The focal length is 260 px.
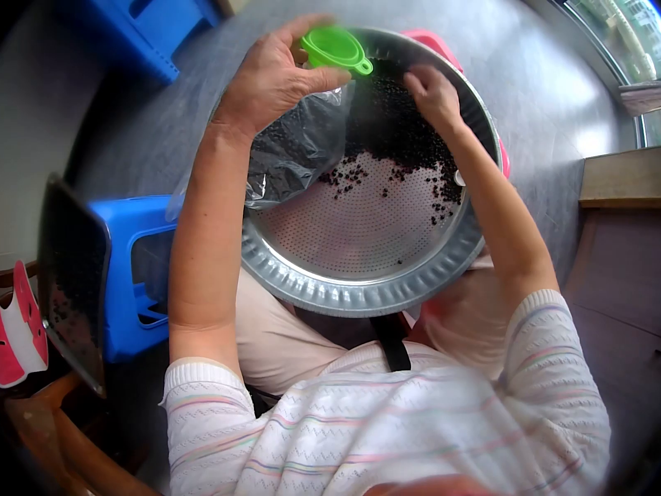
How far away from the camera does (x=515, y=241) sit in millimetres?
224

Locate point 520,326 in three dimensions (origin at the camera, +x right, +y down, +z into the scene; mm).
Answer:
(176, 75, 180)

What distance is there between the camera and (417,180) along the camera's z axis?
41.5cm

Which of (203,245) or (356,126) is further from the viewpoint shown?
(356,126)

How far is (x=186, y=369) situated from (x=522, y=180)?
1.084 m

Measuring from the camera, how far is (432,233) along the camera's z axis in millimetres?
423

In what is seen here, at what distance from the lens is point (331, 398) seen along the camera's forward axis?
0.715 feet

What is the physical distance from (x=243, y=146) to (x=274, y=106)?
4.0 cm

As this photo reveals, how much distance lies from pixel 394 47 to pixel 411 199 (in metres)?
0.291

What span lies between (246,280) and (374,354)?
22.2cm

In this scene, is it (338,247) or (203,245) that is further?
(338,247)

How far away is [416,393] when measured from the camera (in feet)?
0.686

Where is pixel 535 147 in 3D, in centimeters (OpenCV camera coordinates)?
(78.9, -38.3, 68.6)

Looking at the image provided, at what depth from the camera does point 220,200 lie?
0.620 ft

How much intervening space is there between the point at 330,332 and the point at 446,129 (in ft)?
2.279

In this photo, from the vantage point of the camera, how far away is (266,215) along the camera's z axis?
16.63 inches

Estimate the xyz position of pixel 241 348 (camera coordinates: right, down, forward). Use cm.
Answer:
(-11.8, 13.3, 30.2)

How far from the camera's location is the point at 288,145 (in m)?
0.308

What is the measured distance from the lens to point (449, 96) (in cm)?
27.2

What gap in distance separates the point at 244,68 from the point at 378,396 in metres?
0.309
